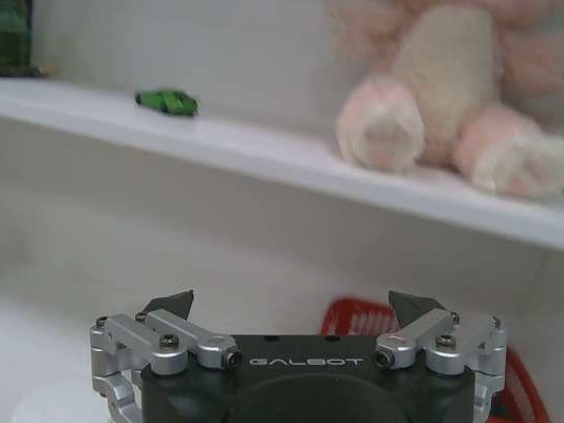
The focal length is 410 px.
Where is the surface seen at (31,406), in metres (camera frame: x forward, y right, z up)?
(0.360, -0.222, -0.173)

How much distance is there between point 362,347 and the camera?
0.14 meters

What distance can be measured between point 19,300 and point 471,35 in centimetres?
70.8

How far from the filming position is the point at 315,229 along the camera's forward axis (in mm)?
600

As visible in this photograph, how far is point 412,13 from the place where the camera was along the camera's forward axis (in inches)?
16.32

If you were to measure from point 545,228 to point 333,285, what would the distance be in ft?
1.17

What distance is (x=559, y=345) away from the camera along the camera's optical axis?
472mm

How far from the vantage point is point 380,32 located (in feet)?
1.35

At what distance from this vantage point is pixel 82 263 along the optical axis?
28.27 inches

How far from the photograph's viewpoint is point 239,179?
1.985ft

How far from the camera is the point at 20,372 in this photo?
0.51m

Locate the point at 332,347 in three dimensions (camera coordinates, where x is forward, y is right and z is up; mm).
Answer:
(137, 16, -45)

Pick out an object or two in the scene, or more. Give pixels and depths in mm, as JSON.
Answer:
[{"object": "toy car", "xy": [166, 102], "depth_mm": 425}]

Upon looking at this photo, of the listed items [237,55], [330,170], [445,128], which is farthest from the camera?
[237,55]

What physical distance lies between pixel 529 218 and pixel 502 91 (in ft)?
0.60

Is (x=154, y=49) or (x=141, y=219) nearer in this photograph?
(x=154, y=49)

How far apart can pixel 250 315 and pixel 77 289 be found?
299 mm

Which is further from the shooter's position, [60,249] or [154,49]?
[60,249]
